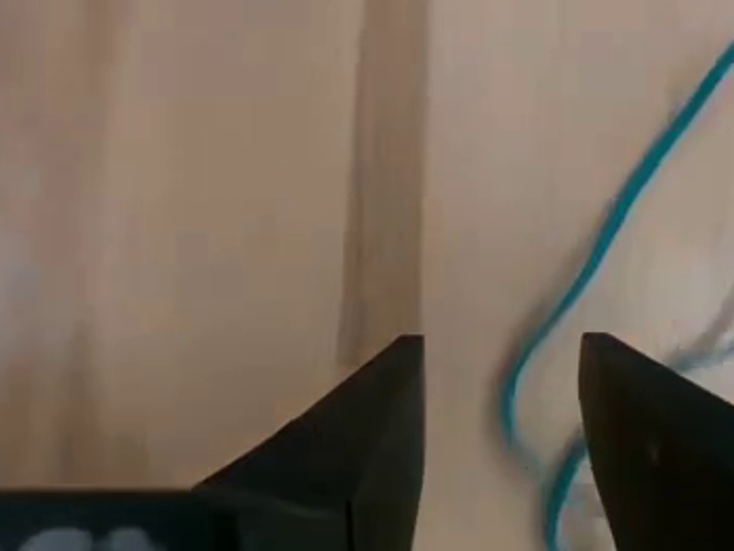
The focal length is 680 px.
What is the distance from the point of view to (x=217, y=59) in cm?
13.6

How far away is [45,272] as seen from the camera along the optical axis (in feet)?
0.42

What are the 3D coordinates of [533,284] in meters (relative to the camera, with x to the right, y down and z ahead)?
(0.037, 0.002, 0.148)

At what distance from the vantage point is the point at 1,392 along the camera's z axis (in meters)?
0.12

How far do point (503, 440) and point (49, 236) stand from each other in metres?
0.10

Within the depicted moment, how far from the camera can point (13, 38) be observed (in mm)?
128

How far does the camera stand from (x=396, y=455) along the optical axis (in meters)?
0.07

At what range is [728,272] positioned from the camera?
16.0 centimetres

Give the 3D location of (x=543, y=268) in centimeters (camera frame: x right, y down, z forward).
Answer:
(3.9, -0.2, 14.9)

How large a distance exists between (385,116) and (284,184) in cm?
2.6

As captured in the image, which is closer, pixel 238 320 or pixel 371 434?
pixel 371 434

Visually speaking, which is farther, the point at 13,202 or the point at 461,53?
the point at 461,53

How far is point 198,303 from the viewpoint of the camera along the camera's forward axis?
132 millimetres

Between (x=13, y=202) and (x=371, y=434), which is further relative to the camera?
(x=13, y=202)

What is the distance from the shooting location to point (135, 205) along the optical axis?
0.13m

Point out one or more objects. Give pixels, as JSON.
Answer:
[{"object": "teal band", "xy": [695, 261]}]

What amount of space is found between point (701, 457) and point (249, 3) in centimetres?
11.8

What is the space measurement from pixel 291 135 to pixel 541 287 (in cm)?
6.3
